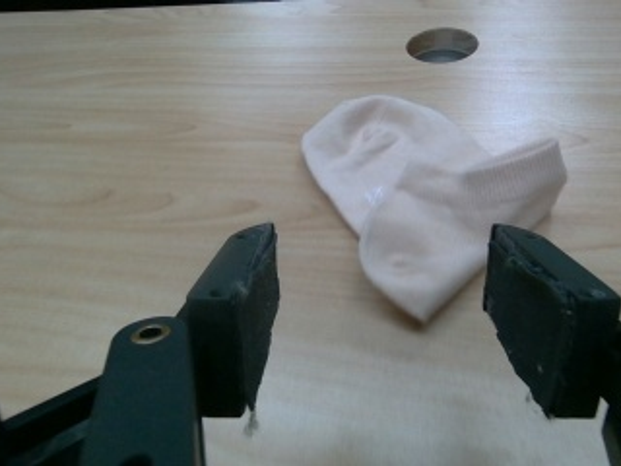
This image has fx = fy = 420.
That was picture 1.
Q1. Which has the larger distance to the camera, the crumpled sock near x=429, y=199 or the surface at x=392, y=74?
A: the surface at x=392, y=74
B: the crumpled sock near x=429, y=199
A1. A

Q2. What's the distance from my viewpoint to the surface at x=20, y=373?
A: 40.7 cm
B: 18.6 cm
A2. B

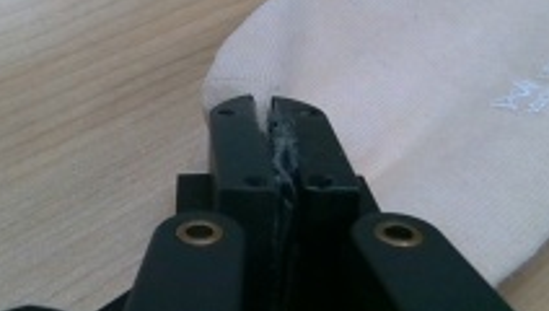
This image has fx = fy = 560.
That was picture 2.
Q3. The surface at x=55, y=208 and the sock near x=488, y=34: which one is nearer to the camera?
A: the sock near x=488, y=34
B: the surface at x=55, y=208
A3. B

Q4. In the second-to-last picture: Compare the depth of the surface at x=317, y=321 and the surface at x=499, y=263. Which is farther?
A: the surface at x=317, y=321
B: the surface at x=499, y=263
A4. A

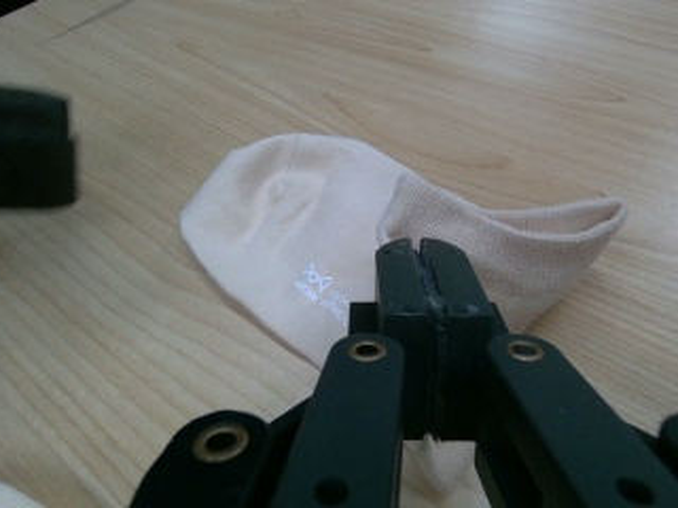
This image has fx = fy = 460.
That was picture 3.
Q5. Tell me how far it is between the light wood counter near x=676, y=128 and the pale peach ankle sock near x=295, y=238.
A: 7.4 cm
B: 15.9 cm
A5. B

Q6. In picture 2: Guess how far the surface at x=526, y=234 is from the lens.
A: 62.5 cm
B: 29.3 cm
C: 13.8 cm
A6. C

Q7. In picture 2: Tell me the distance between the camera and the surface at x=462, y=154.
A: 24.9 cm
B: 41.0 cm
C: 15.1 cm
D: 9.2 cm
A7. C

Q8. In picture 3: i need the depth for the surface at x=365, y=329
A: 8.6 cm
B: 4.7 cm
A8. A

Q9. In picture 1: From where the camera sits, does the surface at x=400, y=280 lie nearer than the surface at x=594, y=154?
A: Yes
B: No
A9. A

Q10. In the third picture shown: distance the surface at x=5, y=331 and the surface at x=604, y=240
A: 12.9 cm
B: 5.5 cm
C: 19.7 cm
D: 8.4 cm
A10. C

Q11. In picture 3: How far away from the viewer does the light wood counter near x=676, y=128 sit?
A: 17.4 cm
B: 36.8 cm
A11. A

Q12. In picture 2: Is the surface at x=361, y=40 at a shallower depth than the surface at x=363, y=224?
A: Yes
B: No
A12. B

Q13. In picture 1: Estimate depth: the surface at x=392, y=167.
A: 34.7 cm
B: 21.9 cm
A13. B

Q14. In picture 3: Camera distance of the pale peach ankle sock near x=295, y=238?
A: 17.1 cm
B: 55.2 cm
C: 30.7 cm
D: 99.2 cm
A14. A

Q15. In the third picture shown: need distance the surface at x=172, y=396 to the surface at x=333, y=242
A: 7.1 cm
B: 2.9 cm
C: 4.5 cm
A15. A

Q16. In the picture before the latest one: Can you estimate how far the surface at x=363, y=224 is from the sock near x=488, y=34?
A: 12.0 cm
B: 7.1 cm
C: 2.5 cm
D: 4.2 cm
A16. A

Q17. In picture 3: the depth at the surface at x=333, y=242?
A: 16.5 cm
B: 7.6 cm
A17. A

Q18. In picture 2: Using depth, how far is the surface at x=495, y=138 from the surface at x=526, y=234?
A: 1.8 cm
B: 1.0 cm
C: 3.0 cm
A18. C

